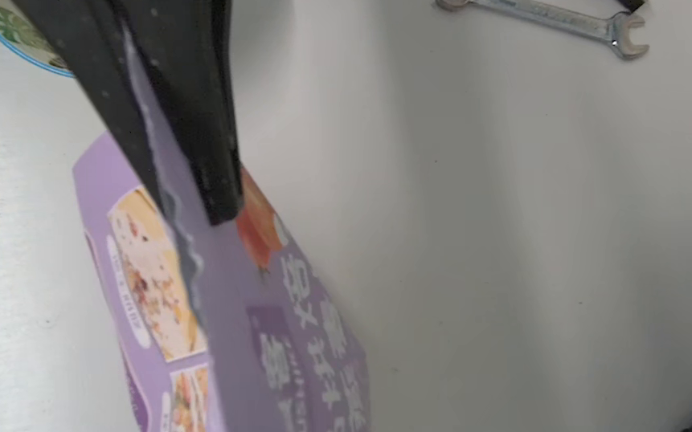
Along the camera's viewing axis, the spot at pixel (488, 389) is 12.2 in out.
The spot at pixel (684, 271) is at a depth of 13.6 in.
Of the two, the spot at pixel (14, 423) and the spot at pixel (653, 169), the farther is the spot at pixel (653, 169).
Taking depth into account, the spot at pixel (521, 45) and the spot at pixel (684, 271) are 6.7 in apart.
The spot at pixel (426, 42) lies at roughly 13.5 in from the camera.
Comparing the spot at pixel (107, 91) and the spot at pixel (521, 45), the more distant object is the spot at pixel (521, 45).
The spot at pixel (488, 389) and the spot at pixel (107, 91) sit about 10.9 in from each other.
